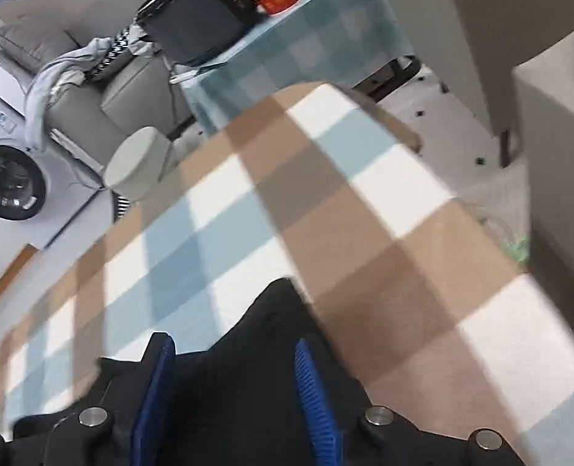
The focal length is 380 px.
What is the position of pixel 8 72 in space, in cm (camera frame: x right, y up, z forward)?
(-135.0, 84.8, 136.9)

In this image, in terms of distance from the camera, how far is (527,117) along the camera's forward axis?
0.623ft

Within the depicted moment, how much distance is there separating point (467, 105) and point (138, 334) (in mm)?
727

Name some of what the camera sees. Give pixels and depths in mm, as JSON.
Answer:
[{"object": "checked tablecloth", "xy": [340, 199], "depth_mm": 273}]

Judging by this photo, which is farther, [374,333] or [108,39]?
[108,39]

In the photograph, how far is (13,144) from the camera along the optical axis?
1.582m

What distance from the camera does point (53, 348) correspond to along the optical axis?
15.25 inches

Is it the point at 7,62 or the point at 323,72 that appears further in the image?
the point at 7,62

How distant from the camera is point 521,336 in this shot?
15.8cm

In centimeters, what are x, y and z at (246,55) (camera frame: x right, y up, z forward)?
(-8.5, 43.5, 84.2)

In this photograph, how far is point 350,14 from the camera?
0.831 meters

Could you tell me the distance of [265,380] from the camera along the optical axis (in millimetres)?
212

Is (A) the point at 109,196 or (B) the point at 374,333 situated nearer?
(B) the point at 374,333

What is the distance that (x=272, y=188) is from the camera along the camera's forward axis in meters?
0.322

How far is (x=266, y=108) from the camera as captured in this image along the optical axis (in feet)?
1.323

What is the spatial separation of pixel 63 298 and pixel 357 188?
1.348 ft

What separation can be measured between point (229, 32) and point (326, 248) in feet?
2.647

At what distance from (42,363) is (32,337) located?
0.078 metres
